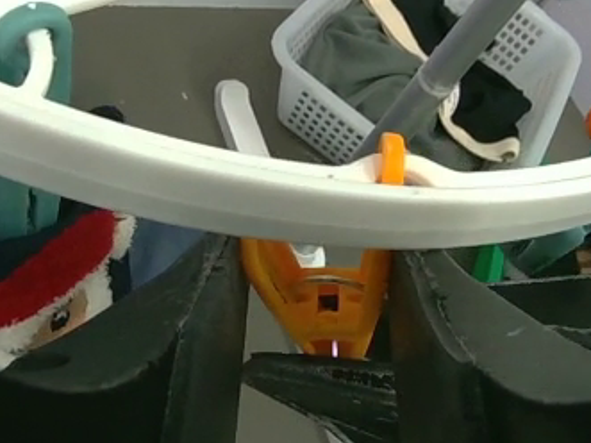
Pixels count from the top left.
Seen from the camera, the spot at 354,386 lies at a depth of 16 cm.
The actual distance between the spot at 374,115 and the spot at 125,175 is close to 57 cm.
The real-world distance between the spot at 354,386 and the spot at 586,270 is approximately 60 cm.
